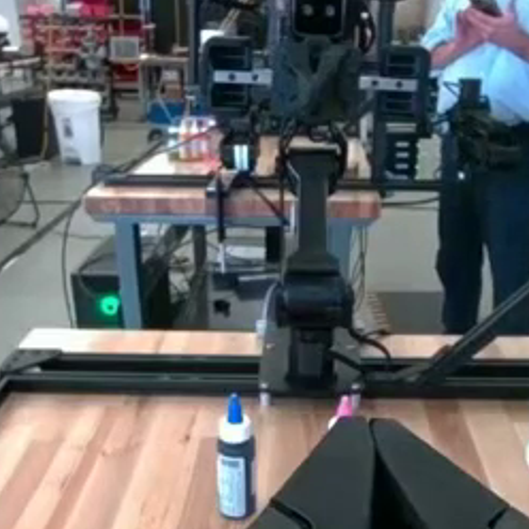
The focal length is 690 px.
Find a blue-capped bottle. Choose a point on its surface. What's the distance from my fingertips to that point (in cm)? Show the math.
Where the fingertips would meet: pixel (378, 456), depth ≈ 11.0 cm
Blue-capped bottle: pixel (235, 455), depth ≈ 60.1 cm
Forward = object depth - fingertip depth = 60.1 - 11.0 = 49.1 cm
Right of the fingertips ≈ -7.8 cm
Down from the fingertips ≈ 8.5 cm
Total distance = sqrt(forward^2 + right^2 + down^2) = sqrt(49.1^2 + (-7.8)^2 + 8.5^2) = 50.4 cm
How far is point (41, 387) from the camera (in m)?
0.82
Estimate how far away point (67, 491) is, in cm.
65.3
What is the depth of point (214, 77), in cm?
56.7
